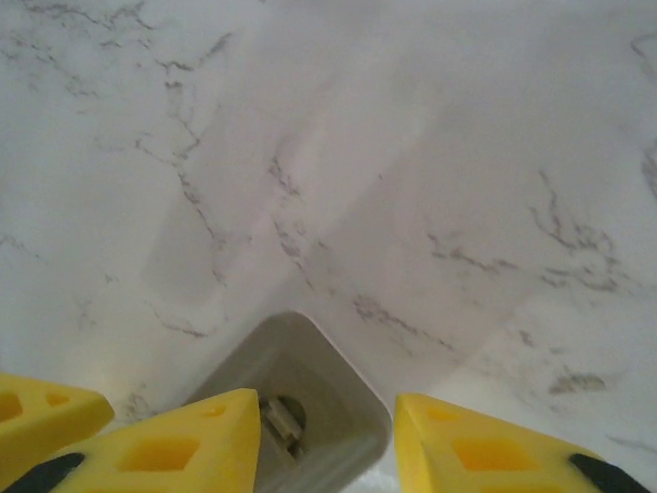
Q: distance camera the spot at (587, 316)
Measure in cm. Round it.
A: 11 cm
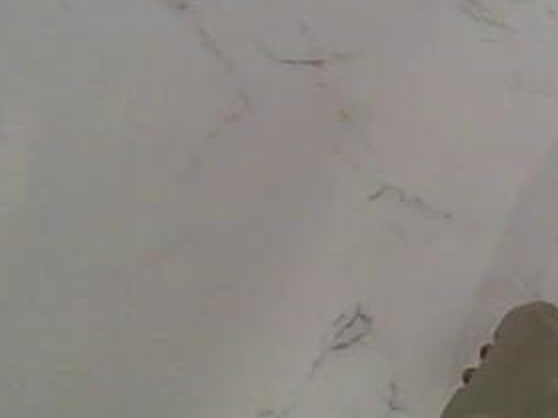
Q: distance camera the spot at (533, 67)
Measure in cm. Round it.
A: 23 cm
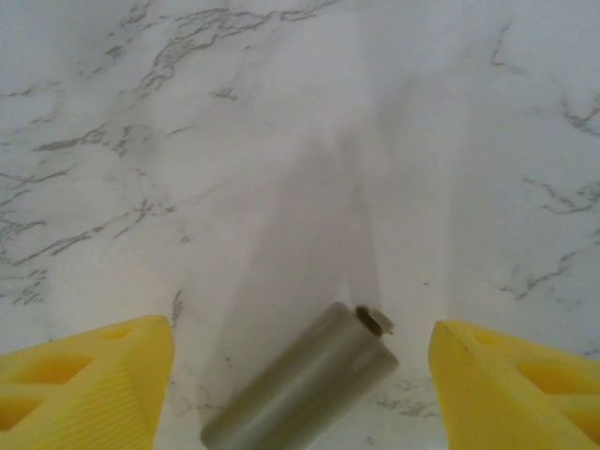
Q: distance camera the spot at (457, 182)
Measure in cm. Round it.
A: 11 cm
